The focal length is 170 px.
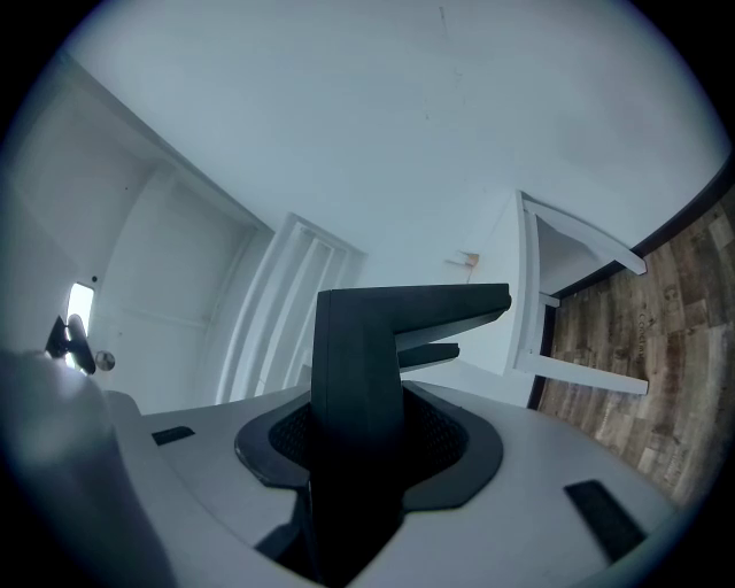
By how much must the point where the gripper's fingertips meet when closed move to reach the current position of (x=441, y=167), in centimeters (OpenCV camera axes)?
(25.3, -48.0, 38.7)

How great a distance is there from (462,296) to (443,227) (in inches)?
32.01

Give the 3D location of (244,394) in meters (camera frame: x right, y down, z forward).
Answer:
(-0.888, 0.725, 0.964)

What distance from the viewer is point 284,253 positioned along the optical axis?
3.994 ft

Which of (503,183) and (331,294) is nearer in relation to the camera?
(331,294)

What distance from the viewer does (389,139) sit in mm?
459

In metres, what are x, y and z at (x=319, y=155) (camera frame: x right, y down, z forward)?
(-0.206, -0.565, 0.595)

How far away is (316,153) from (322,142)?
0.211 ft

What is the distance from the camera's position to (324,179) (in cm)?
73.0

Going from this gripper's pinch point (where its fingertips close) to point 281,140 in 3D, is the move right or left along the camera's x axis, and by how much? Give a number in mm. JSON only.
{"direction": "left", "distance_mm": 361}

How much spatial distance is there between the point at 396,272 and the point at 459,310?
123.2 centimetres

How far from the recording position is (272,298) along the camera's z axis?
112.1 centimetres

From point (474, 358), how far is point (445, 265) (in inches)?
26.75

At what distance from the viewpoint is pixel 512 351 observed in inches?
14.06

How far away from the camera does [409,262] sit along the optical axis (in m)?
1.292

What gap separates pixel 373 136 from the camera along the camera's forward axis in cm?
46.2

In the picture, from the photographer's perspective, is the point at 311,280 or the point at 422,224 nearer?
the point at 422,224

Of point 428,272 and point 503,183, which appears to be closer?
point 503,183

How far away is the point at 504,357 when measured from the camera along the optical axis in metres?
0.369

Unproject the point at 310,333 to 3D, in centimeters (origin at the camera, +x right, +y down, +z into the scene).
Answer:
(-48.0, 33.9, 135.2)

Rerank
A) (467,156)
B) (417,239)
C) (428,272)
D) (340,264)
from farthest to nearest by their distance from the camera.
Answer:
(340,264)
(428,272)
(417,239)
(467,156)

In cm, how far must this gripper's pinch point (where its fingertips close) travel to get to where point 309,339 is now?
135.9

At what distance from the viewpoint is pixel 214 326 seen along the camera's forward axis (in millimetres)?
1559

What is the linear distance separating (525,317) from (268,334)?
54.12 inches

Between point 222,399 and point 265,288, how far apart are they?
0.798 meters

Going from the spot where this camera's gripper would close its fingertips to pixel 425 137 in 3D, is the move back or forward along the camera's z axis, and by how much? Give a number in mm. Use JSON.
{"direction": "forward", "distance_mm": 305}

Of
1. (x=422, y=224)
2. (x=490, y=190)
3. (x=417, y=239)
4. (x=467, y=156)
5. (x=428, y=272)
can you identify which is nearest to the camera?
(x=467, y=156)
